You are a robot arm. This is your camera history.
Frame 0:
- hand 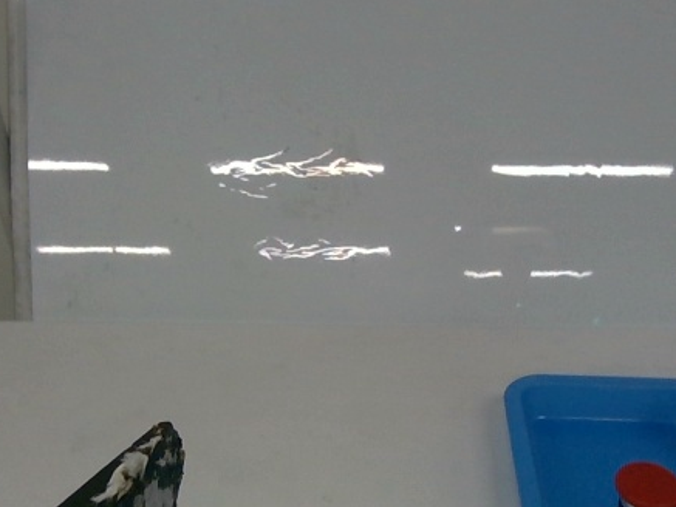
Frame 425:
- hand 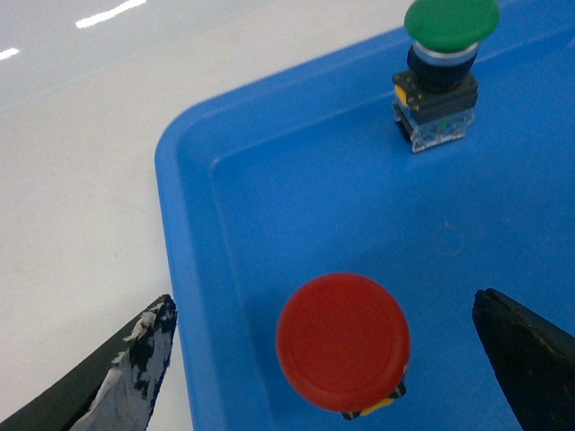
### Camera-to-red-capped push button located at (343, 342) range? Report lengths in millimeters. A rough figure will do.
99 mm

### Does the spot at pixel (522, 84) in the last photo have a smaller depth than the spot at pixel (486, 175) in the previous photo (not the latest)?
yes

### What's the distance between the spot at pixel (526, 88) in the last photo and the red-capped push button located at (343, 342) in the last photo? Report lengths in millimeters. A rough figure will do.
208 mm

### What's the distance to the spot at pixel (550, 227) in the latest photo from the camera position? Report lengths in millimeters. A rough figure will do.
176 mm

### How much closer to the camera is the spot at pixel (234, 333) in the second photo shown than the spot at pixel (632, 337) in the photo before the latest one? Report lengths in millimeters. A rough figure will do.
443 mm

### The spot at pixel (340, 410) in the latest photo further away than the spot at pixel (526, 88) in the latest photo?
no

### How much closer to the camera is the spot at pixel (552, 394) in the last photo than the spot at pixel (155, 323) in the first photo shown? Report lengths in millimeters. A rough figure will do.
616 mm

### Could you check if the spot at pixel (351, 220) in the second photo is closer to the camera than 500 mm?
yes

